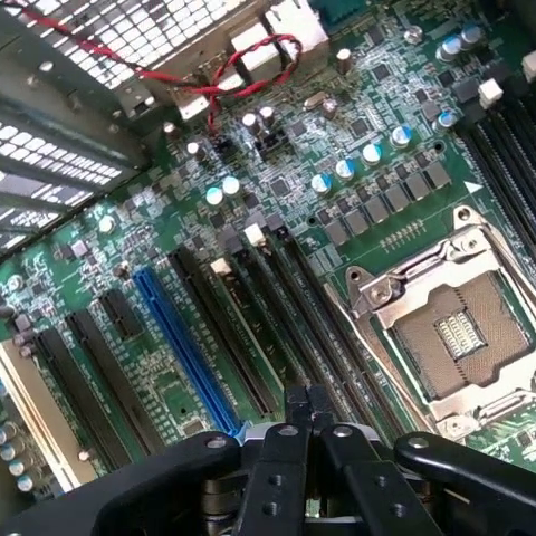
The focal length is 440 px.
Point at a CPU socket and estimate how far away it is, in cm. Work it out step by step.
Location: (461, 336)
Opposite edges: (395, 379), (533, 287)
Apparent span = √((533 - 395)² + (379 - 287)²) = 166 px
Physical span ≈ 7.4 cm
Distance = focal length × physical span / apparent span = 440 × 7.4 / 166 = 19.6 cm
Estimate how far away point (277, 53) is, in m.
0.178
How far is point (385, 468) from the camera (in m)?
0.089
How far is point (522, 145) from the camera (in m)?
0.193
